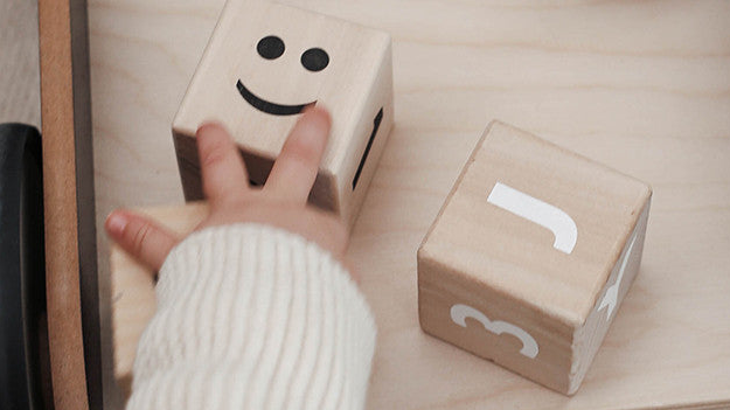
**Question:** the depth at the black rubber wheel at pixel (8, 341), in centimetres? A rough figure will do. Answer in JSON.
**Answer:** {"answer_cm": 72}

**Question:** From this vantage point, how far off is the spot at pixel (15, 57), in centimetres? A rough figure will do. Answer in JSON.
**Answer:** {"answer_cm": 100}

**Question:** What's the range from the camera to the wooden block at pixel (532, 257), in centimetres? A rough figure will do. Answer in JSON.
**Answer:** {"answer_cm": 71}

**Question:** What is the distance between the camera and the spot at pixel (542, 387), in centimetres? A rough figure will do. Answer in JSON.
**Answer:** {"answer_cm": 75}

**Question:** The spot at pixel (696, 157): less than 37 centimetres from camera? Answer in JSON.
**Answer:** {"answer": false}

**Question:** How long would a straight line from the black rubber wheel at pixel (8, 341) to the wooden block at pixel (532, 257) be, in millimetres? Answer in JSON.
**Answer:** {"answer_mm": 190}

